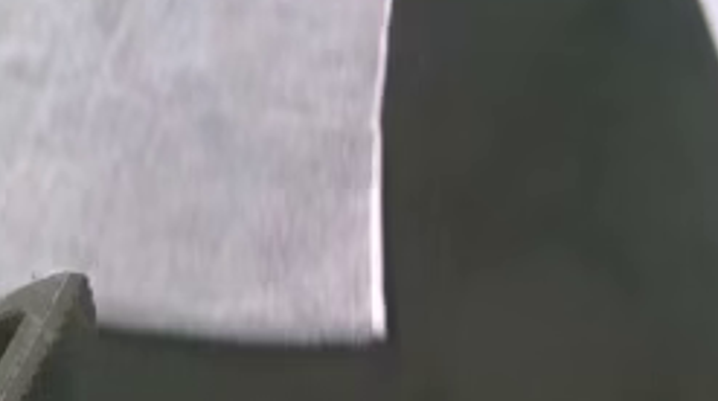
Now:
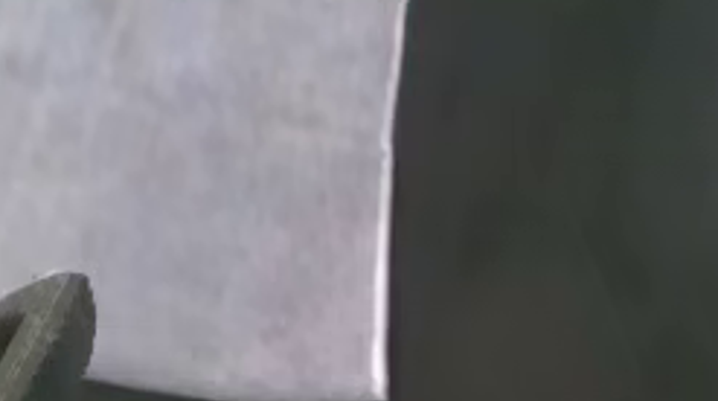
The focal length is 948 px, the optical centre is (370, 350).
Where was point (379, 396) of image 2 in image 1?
[377, 332]
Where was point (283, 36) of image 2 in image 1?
[274, 45]
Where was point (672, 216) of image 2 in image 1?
[655, 180]
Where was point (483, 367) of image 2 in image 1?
[482, 304]
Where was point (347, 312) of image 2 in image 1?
[343, 259]
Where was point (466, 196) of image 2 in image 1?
[454, 167]
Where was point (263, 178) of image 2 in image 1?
[257, 153]
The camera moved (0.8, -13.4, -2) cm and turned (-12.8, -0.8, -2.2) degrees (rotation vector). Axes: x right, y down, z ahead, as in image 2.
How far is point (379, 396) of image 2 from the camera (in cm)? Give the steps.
Match in image 1: (377, 332)
Lens distortion: small
Without the rotation = (377, 332) rotated by (12.8, 0.8, 2.2) degrees = (396, 116)
Disparity in y = 116 - 396 = -280 px
Pixels from centre = 116 - 350 = -234 px
Depth = (focal length · move down - pixels from centre · move ahead) / disparity = (948 · (-13.4) - (-234) · (-2)) / (-280) = (-12703.2 - 468) / (-280) = -13171.2 / (-280) = 47.0 cm
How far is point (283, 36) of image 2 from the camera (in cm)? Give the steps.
Match in image 1: (274, 45)
Lens distortion: small
Without the rotation = (274, 45) rotated by (12.8, 0.8, 2.2) degrees = (295, -215)
Disparity in y = -215 - 36 = -251 px
Pixels from centre = -215 - 350 = -565 px
Depth = (focal length · move down - pixels from centre · move ahead) / disparity = (948 · (-13.4) - (-565) · (-2)) / (-251) = (-12703.2 - 1130) / (-251) = -13833.2 / (-251) = 55.1 cm
